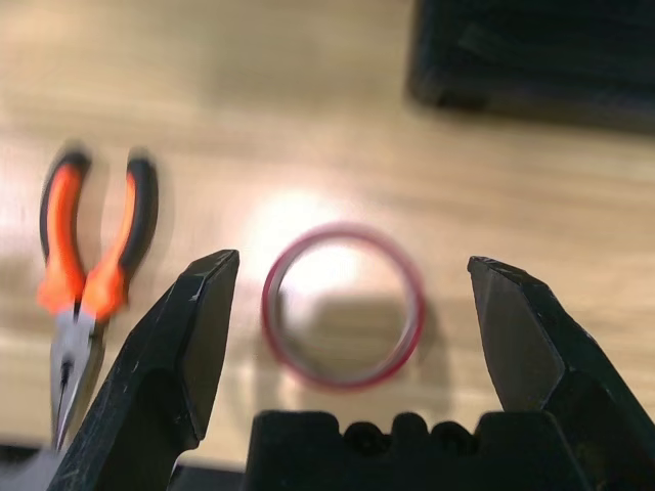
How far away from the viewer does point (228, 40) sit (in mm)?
243

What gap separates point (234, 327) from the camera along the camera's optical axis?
0.732ft

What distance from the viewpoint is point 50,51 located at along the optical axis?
0.24 metres

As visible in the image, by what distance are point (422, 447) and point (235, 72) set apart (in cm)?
23.5

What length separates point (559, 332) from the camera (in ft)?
0.28

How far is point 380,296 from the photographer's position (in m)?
0.23

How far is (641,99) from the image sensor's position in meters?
0.21

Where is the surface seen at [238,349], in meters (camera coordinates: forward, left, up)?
(0.221, 0.044, -0.055)

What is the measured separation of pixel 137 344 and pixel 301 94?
196 millimetres

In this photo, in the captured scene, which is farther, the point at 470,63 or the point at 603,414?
the point at 470,63

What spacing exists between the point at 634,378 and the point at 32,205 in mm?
353

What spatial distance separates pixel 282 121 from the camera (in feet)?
0.78

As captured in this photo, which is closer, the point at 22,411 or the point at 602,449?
the point at 602,449

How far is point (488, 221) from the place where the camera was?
9.09 inches

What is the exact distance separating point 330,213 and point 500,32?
131mm

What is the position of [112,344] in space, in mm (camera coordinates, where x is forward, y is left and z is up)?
(222, 114, -53)

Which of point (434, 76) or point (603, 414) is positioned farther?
point (434, 76)
